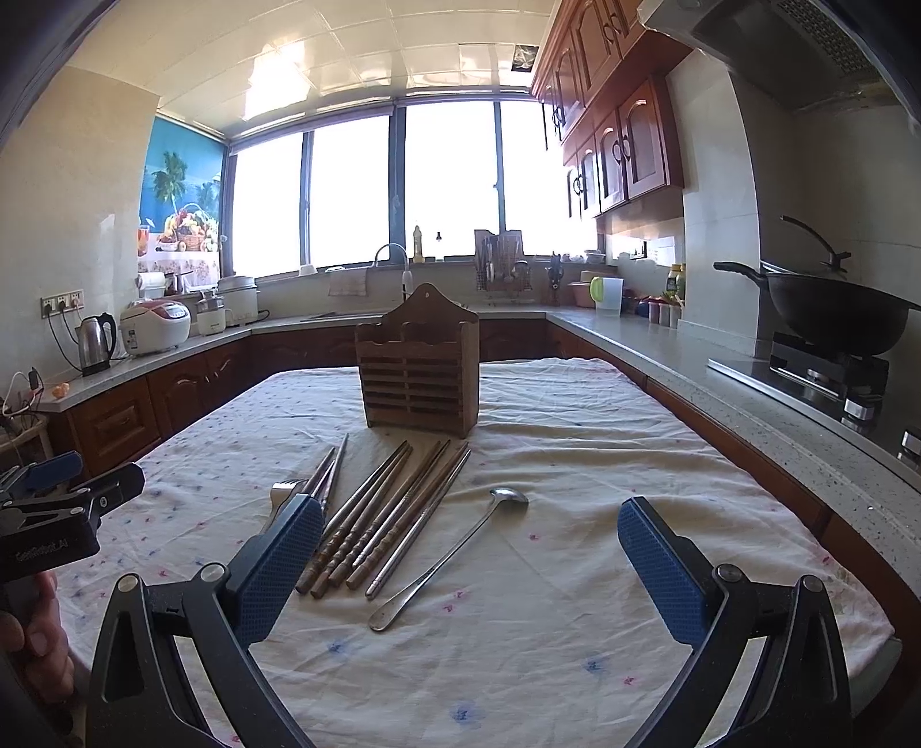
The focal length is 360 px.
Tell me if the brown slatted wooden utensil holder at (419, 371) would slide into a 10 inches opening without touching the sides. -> Yes
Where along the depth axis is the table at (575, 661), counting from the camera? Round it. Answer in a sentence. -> The depth of the table at (575, 661) is 14 centimeters.
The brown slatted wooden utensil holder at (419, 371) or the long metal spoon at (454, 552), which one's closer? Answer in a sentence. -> Of the long metal spoon at (454, 552) and the brown slatted wooden utensil holder at (419, 371), the shallower in depth is the long metal spoon.
